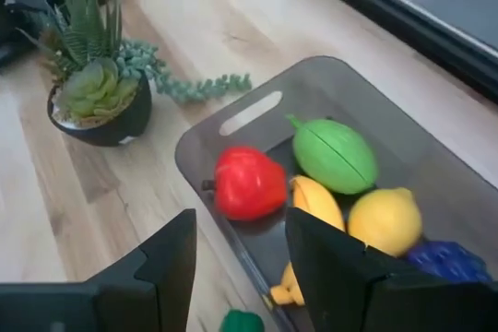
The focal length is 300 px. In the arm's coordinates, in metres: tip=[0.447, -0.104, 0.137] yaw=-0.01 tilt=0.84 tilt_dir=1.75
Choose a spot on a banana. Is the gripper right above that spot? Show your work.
Banana: at (315, 202)
Going straight down, the gripper lands at: (264, 272)
Offset right in the image ≈ 0.042 m
Offset up in the image ≈ 0.043 m
Image right, in the arm's axes = (cos(yaw), sin(yaw)) = (cos(-0.01), sin(-0.01)) = (1.000, -0.010)
Image up, in the arm's axes = (-sin(yaw), cos(yaw)) = (0.010, 1.000)
Move = offset right · image right + offset up · image up = 0.042 · (1.000, -0.010) + 0.043 · (0.010, 1.000) = (0.042, 0.043) m
New position = tip + move = (0.447, -0.104) + (0.042, 0.043) = (0.489, -0.061) m
Length of the move = √(0.042² + 0.043²) = 0.060 m
Lined up (within 0.02 m)? 0.060 ≥ 0.02, so no
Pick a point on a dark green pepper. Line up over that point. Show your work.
Dark green pepper: at (237, 318)
Going straight down, the gripper lands at: (264, 272)
Offset right in the image ≈ -0.020 m
Offset up in the image ≈ -0.033 m
Image right, in the arm's axes = (cos(yaw), sin(yaw)) = (cos(-0.01), sin(-0.01)) = (1.000, -0.010)
Image up, in the arm's axes = (-sin(yaw), cos(yaw)) = (0.010, 1.000)
Move = offset right · image right + offset up · image up = -0.020 · (1.000, -0.010) + (-0.033) · (0.010, 1.000) = (-0.020, -0.033) m
New position = tip + move = (0.447, -0.104) + (-0.020, -0.033) = (0.427, -0.137) m
Length of the move = √((-0.020)² + (-0.033)²) = 0.039 m
Lined up before moving (within 0.02 m)? 0.039 ≥ 0.02, so no
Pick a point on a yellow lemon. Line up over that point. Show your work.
Yellow lemon: at (385, 225)
Going straight down, the gripper lands at: (264, 272)
Offset right in the image ≈ 0.083 m
Offset up in the image ≈ 0.022 m
Image right, in the arm's axes = (cos(yaw), sin(yaw)) = (cos(-0.01), sin(-0.01)) = (1.000, -0.010)
Image up, in the arm's axes = (-sin(yaw), cos(yaw)) = (0.010, 1.000)
Move = offset right · image right + offset up · image up = 0.083 · (1.000, -0.010) + 0.022 · (0.010, 1.000) = (0.083, 0.021) m
New position = tip + move = (0.447, -0.104) + (0.083, 0.021) = (0.530, -0.083) m
Length of the move = √(0.083² + 0.021²) = 0.086 m
Lined up before moving (within 0.02 m)? 0.086 ≥ 0.02, so no
